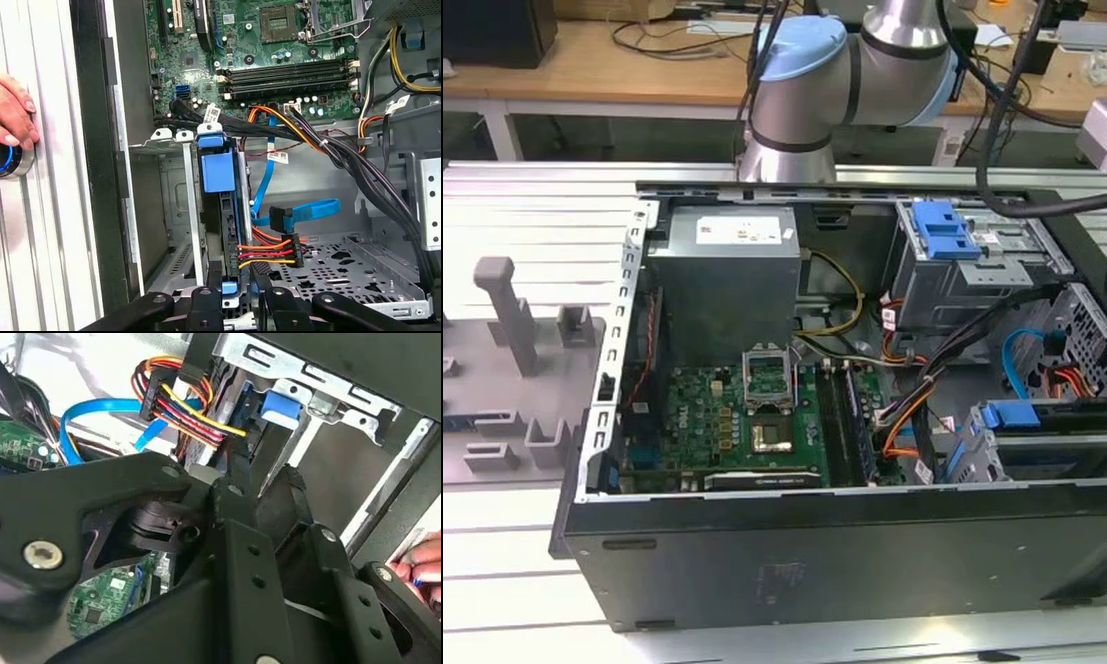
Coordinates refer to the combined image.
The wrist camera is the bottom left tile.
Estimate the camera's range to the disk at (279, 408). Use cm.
around 17.7 cm

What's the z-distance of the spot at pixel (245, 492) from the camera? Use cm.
around 12.2 cm

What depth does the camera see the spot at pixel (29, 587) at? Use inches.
around 2.5 in

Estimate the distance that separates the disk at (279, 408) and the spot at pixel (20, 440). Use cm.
around 24.2 cm

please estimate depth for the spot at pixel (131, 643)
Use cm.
around 6.5 cm

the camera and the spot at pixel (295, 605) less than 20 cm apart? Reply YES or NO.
YES

